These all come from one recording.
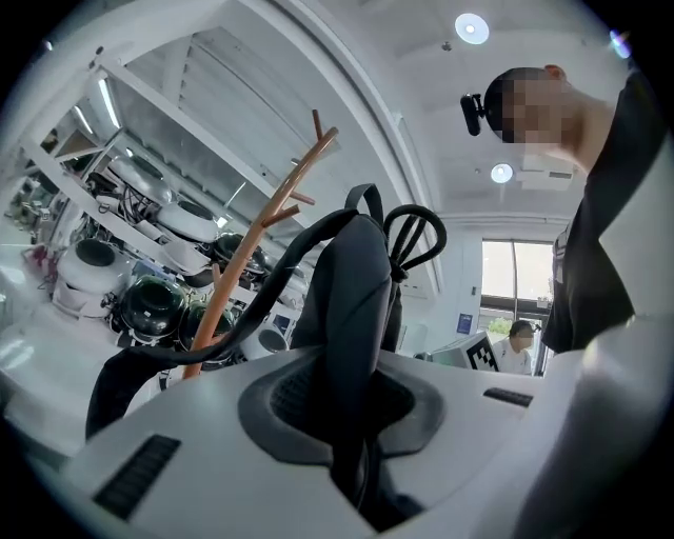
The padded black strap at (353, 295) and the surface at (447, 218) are 5.4m apart.
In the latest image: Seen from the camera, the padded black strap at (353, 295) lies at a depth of 0.1m.
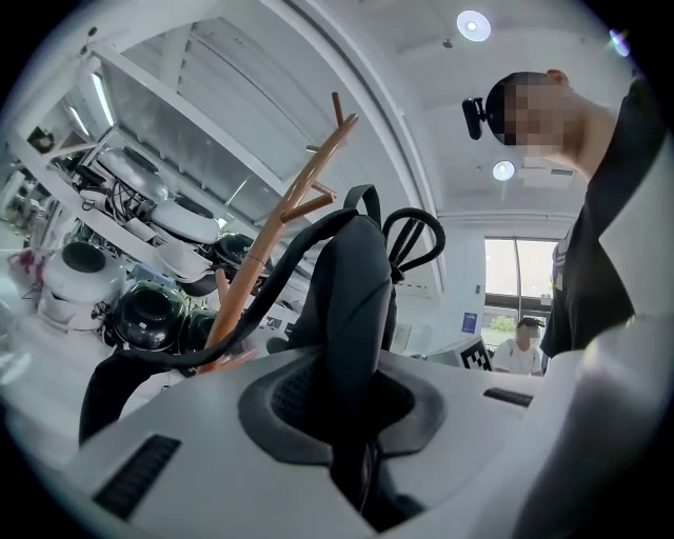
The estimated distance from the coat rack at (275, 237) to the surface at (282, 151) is 2.0m.
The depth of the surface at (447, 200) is 4.2m.
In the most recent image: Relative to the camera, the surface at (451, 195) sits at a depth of 4.0m.
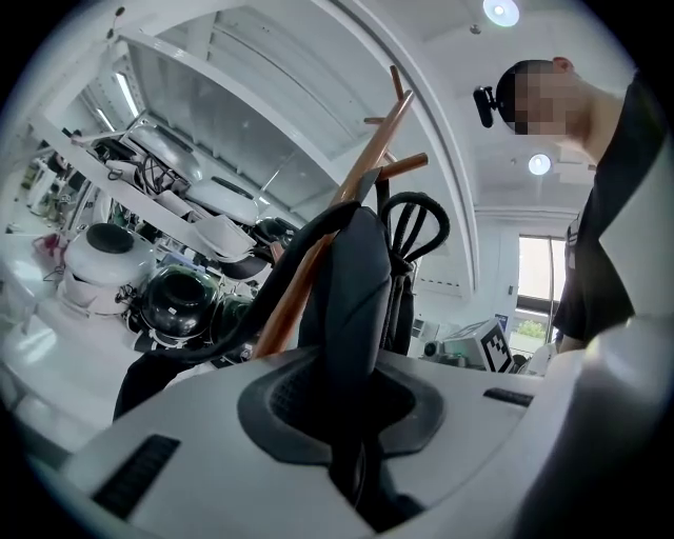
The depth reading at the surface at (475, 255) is 2.2m.
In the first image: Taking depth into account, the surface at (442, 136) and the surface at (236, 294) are 4.7m apart.
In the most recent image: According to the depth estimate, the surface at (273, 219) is 0.7m from the camera.
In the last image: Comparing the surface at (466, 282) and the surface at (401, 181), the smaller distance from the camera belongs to the surface at (401, 181).
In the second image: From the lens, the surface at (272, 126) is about 1.3m away.
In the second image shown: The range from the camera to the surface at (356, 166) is 1.3m.
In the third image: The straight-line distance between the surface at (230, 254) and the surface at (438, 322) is 4.4m.
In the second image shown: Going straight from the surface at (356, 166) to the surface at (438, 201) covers 4.1m.
